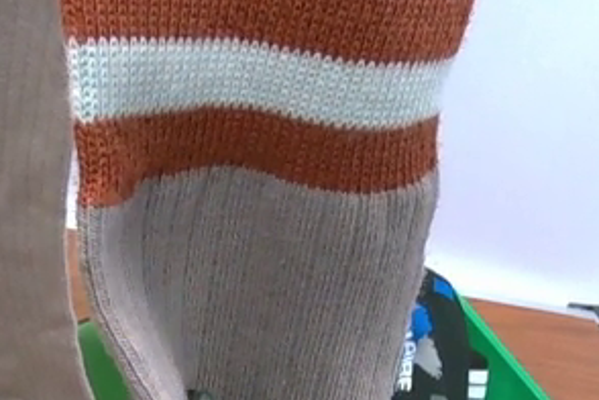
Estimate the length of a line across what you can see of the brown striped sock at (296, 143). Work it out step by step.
True size ≈ 5.7 cm
Edges: (73, 94), (435, 174)
Size in the image = √((435 - 73)² + (174 - 94)²) = 371 px
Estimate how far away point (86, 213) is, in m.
0.113
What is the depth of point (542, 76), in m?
0.723
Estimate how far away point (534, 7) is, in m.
0.674
